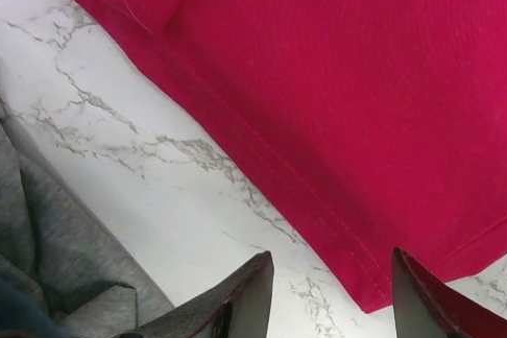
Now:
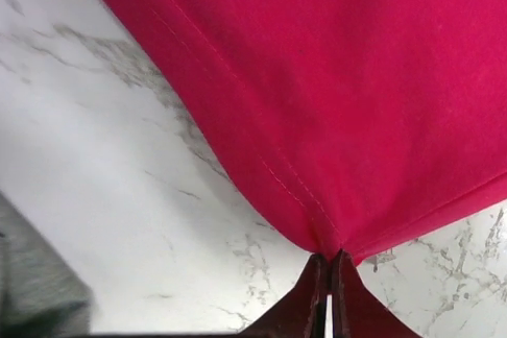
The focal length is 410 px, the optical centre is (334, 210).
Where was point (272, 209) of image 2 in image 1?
[324, 254]
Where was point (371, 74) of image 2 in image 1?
[389, 133]
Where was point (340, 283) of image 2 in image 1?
on the gripper
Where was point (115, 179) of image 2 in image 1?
[203, 241]
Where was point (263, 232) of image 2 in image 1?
[320, 275]
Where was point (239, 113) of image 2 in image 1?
[285, 179]
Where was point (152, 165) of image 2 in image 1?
[228, 227]
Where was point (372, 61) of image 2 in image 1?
[388, 122]
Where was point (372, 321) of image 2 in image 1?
on the gripper
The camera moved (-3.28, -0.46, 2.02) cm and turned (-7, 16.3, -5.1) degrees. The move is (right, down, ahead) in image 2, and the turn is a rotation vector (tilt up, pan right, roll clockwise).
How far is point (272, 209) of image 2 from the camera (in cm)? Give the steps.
Match in image 1: (324, 254)
Lens distortion: small
Corrected for the turn = (324, 254) rotated by (7, -16.3, 5.1) degrees = (202, 198)
Disparity in x = 202 − 272 = -70 px
Pixels from centre = 202 − 334 = -132 px
Depth = (focal length × move right − pixels from centre × move ahead) / disparity = (410 × (-3.28) − (-132) × 2.02) / (-70) = (-1344.8 − (-266.64)) / (-70) = -1078.16 / (-70) = 15.4 cm
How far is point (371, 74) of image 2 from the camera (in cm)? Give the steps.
Match in image 1: (389, 133)
Lens distortion: small
Corrected for the turn = (389, 133) rotated by (7, -16.3, 5.1) degrees = (281, 80)
Disparity in x = 281 − 371 = -90 px
Pixels from centre = 281 − 334 = -53 px
Depth = (focal length × move right − pixels from centre × move ahead) / disparity = (410 × (-3.28) − (-53) × 2.02) / (-90) = (-1344.8 − (-107.06)) / (-90) = -1237.74 / (-90) = 13.8 cm
